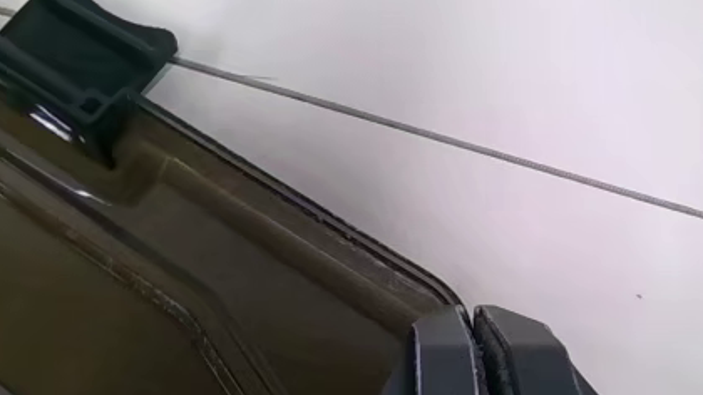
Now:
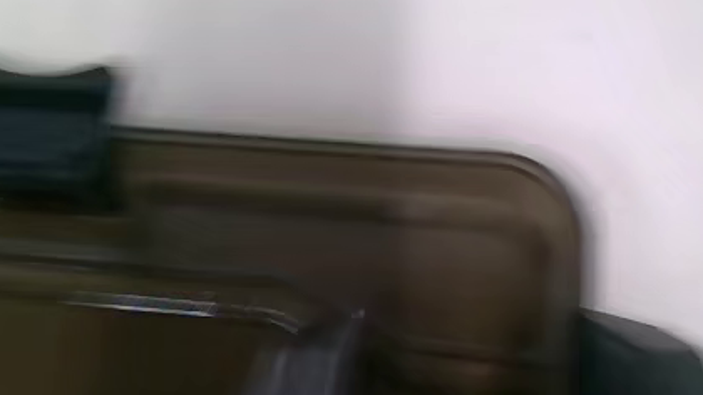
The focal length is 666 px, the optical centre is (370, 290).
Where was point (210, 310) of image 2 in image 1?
moved
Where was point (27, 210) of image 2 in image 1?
moved
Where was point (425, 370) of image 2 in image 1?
moved
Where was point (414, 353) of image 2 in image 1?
moved
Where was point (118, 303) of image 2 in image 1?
moved
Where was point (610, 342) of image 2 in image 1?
on the gripper
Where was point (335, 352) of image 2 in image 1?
on the gripper
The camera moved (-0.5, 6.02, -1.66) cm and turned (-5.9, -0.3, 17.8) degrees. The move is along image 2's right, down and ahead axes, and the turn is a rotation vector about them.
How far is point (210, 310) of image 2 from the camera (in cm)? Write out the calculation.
In image 1: it moved, so can't triangulate
Depth by eye ≈ 9.5 cm
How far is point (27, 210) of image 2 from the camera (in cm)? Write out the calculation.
In image 1: it moved, so can't triangulate
Depth by eye ≈ 10.2 cm
